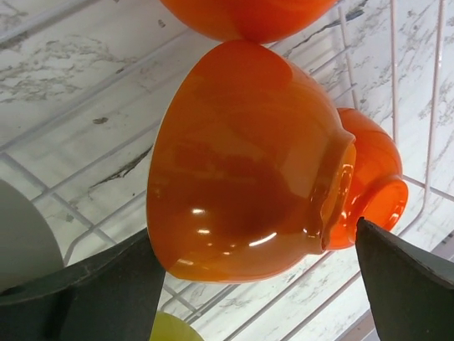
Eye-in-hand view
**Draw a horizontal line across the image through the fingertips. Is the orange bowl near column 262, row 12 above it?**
Yes.

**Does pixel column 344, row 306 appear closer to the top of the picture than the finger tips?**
No.

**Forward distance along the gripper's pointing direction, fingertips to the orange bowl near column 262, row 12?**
About 50 mm along the axis.

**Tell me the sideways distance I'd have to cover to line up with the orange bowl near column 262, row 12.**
Looks like 1 mm right.

